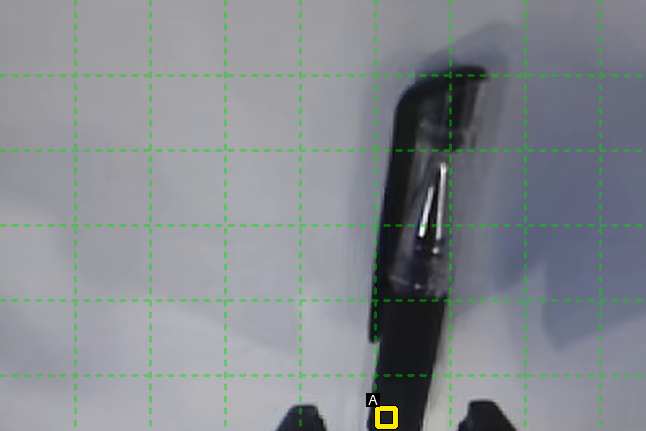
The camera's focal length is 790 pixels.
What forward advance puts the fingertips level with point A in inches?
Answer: around 0.7 inches
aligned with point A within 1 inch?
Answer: yes
